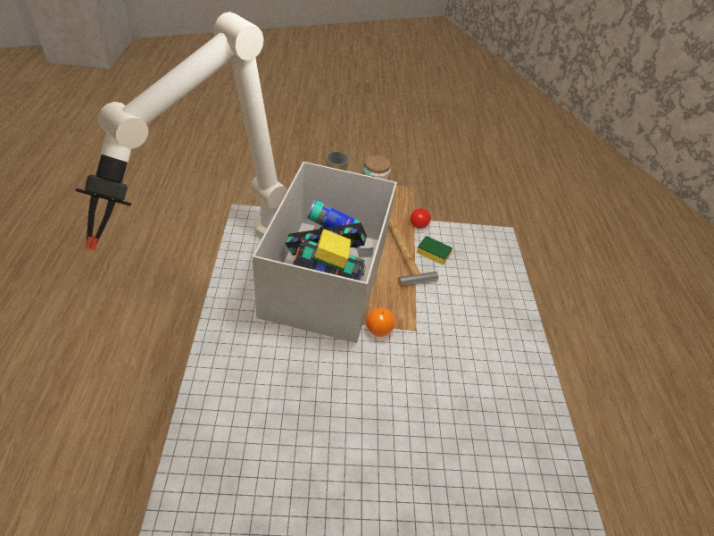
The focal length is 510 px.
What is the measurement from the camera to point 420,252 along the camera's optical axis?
1.49 m

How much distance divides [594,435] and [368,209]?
1178mm

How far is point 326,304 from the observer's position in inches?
46.27

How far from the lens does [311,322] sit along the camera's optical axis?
1.24 meters

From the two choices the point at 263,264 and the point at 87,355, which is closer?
the point at 263,264

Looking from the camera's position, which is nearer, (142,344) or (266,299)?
(266,299)

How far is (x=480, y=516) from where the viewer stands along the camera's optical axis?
3.286 feet

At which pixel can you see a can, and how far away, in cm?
[327, 215], 128.7 cm

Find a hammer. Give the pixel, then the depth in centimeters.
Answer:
(409,261), 143.6 centimeters

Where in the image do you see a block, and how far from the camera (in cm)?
(366, 249), 143.5 cm

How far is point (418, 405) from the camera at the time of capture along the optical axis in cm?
115.6

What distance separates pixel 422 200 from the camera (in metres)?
2.64

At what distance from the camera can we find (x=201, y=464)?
1017 mm

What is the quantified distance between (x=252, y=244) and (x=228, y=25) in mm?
606

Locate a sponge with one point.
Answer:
(333, 249)

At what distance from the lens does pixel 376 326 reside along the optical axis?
123.2 centimetres

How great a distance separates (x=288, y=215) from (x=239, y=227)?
0.745 feet

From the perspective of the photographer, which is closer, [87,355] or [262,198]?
[262,198]

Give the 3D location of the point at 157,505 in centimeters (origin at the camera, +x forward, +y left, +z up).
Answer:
(95.7, 37.5, -44.5)

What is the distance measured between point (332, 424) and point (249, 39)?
818 millimetres

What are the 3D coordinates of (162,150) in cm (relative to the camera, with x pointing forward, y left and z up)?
(271.2, 103.4, 62.5)
